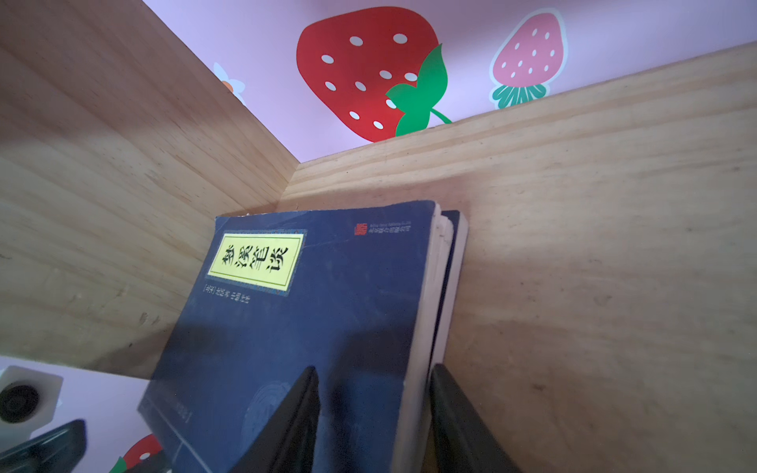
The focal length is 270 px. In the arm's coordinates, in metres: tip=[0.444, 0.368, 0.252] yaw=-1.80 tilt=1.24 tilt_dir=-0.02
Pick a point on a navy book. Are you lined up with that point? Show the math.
Navy book: at (316, 288)
Spot straight below the gripper: (371, 382)
Error right in the image: about -0.025 m
Error up in the image: about 0.040 m
Image right, in the arm's axes = (cos(yaw), sin(yaw)) = (cos(-1.80), sin(-1.80)) = (-0.227, -0.974)
Image up, in the arm's axes = (-sin(yaw), cos(yaw)) = (0.974, -0.227)
Move = error right * image right + error up * image up = -0.025 * (-0.227, -0.974) + 0.040 * (0.974, -0.227) = (0.045, 0.015) m
New position = tip + move = (0.444, 0.368) + (0.045, 0.015) = (0.489, 0.383) m
Length of the move = sqrt(0.045^2 + 0.015^2) = 0.047 m
Lined up (within 0.02 m)? 0.047 >= 0.02, so no
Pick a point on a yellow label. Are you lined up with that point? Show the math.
Yellow label: at (256, 258)
Spot straight below the gripper: (371, 382)
Error right in the image: about -0.079 m
Error up in the image: about 0.076 m
Image right, in the arm's axes = (cos(yaw), sin(yaw)) = (cos(-1.80), sin(-1.80)) = (-0.227, -0.974)
Image up, in the arm's axes = (-sin(yaw), cos(yaw)) = (0.974, -0.227)
Move = error right * image right + error up * image up = -0.079 * (-0.227, -0.974) + 0.076 * (0.974, -0.227) = (0.092, 0.060) m
New position = tip + move = (0.444, 0.368) + (0.092, 0.060) = (0.536, 0.428) m
Length of the move = sqrt(0.092^2 + 0.060^2) = 0.110 m
Lined up (within 0.02 m)? 0.110 >= 0.02, so no
